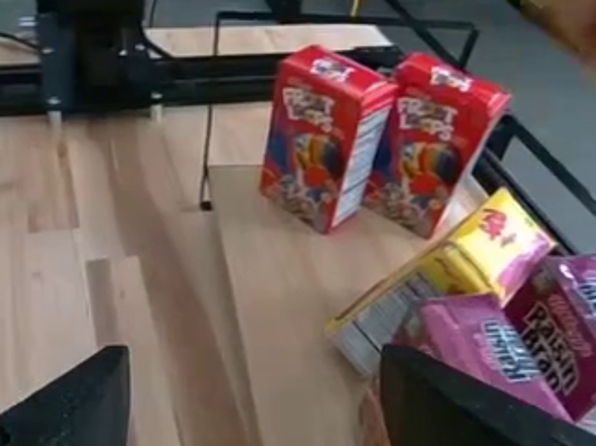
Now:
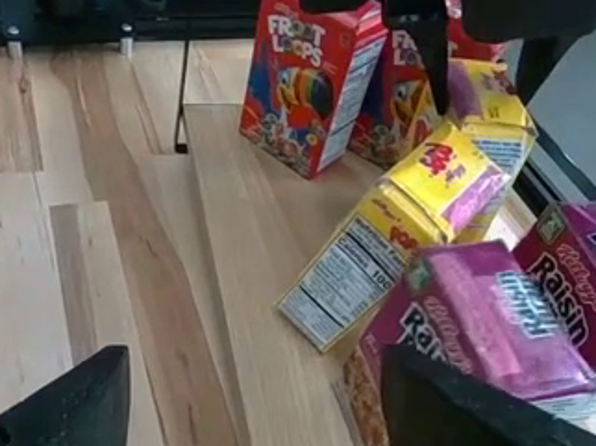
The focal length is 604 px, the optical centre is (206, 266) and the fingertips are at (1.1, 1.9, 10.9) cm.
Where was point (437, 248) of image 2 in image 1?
[431, 300]
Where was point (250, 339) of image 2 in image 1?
[270, 385]
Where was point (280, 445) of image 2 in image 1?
out of view
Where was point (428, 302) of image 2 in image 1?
[422, 348]
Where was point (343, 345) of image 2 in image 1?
[358, 387]
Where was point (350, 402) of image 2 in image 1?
[364, 442]
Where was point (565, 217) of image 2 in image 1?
[553, 270]
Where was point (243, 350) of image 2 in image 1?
[263, 394]
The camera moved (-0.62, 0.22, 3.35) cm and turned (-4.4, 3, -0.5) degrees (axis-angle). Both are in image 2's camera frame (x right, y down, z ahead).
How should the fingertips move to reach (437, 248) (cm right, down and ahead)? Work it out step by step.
Match in image 1: (431, 300)
Lens distortion: small
With the camera's turn undone = (431, 300) rotated by (4.4, -3, 0.5) degrees = (395, 255)
Shift in x = 395 - 437 = -42 px
Pixels from centre = 395 - 206 = 189 px
Depth = (focal length * move right - pixels from centre * move ahead) / shift = (604 * (-0.62) - 189 * 3.35) / (-42) = (-374.48 - 633.15) / (-42) = -1007.63 / (-42) = 24.0 cm
Right of the camera = (x - centre x) * depth / focal length = (437 - 206) * 24.0 / 604 = 9.2 cm
Down from the camera = (y - centre y) * depth / focal length = (248 - 266) * 24.0 / 604 = -0.7 cm
From the fingertips = (right, down, depth) - fingertips = (9.2, -0.7, 24.0) - (1.1, 1.9, 10.9) = (8.1, -2.6, 13.1) cm
Between the fingers? no
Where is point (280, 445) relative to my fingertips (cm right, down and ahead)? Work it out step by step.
Match in image 1: out of view, so can't triangulate
Estimated depth ≈ 31.3 cm
Right of the camera = (x - centre x) * depth / focal length = (280 - 206) * 31.3 / 604 = 3.8 cm
Down from the camera = (y - centre y) * depth / focal length = (445 - 266) * 31.3 / 604 = 9.3 cm
From the fingertips = (right, down, depth) - fingertips = (3.8, 9.3, 31.3) - (1.1, 1.9, 10.9) = (2.7, 7.4, 20.4) cm
Between the fingers? no
